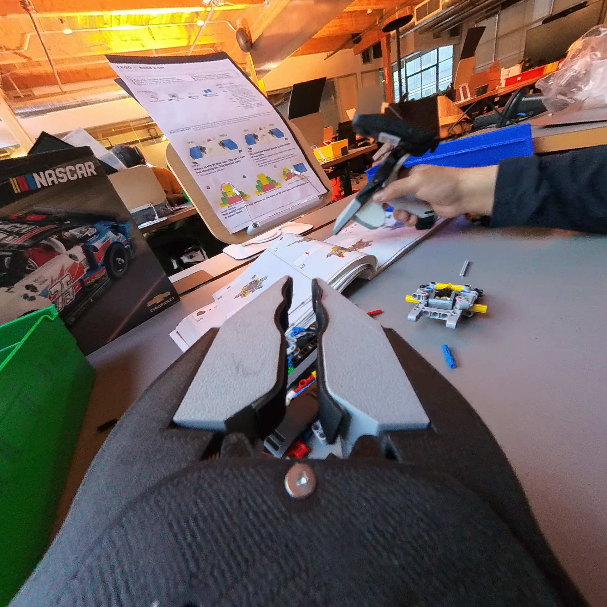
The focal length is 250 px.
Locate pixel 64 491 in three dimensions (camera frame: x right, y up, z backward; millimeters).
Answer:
(-194, -153, -207)

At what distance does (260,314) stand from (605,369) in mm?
245

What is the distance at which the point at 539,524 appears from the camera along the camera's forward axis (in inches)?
4.93

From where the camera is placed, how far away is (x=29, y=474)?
0.600 feet

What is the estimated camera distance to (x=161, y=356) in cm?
34.2

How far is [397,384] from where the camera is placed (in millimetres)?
74

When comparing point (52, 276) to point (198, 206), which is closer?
point (52, 276)

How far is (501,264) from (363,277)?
16.9 centimetres

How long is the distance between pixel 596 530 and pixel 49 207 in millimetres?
579

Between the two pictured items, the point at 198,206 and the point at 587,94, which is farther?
the point at 587,94

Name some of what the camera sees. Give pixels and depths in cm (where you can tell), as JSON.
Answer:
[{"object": "table", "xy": [525, 361], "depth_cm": 19.9}, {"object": "blue pin", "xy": [448, 355], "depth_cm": 21.5}, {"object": "red pin", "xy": [374, 312]}, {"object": "dark race car box", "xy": [72, 246], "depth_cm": 36.7}, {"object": "stand", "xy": [184, 172], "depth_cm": 49.3}, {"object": "green bin", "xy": [36, 377], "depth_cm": 23.0}]

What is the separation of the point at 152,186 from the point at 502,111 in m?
1.681

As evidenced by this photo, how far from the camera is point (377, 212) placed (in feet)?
1.292

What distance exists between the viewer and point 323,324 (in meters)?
0.100

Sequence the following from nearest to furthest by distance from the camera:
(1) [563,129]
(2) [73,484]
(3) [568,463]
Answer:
(3) [568,463], (2) [73,484], (1) [563,129]

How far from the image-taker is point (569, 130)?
0.528 meters

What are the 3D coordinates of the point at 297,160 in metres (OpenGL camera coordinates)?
(-0.016, 0.347, -0.618)

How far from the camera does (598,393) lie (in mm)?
167
